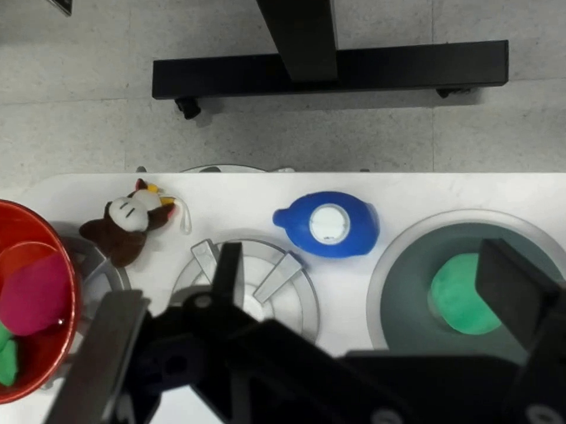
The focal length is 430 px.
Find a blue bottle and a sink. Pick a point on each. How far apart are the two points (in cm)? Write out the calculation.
Blue bottle: at (327, 225), depth ≈ 26.4 cm
Sink: at (405, 305), depth ≈ 37.3 cm
Difference in the image plane ≈ 10.6 cm
Depth difference = 37.3 − 26.4 = 10.9 cm
Straight-line distance = √(difference in the image plane² + depth difference²) = √(10.6² + 10.9²) = 15.2 cm
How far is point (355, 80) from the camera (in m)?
0.752
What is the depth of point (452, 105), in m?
0.808
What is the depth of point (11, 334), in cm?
37.4
